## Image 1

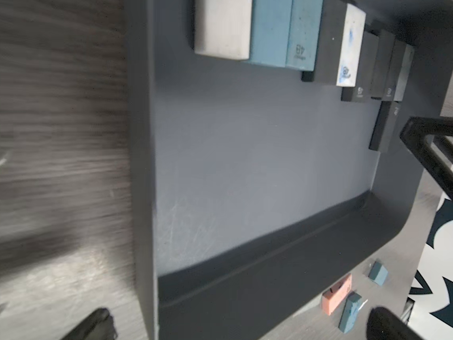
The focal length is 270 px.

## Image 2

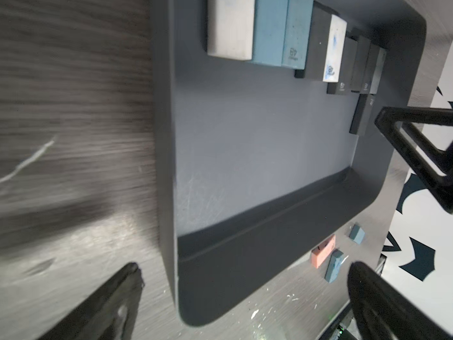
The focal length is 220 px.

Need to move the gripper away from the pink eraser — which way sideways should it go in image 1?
left

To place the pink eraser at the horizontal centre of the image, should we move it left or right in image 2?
left

